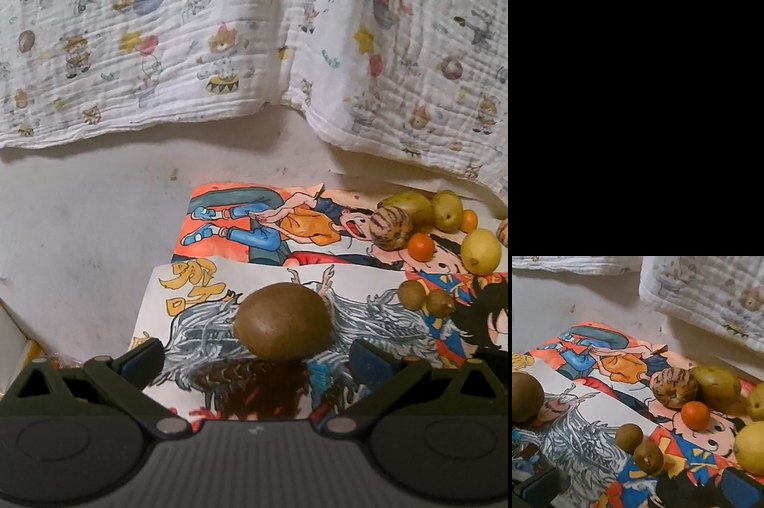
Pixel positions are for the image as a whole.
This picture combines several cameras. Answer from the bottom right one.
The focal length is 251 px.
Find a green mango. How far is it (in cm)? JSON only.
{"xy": [717, 387], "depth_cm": 29.3}
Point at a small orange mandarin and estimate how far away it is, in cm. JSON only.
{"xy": [696, 415], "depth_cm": 27.4}
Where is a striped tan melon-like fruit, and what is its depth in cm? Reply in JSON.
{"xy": [674, 387], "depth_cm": 28.5}
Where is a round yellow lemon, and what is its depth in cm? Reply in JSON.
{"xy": [761, 447], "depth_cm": 22.0}
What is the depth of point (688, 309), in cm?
28.7
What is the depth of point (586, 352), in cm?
36.9
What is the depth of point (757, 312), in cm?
27.7
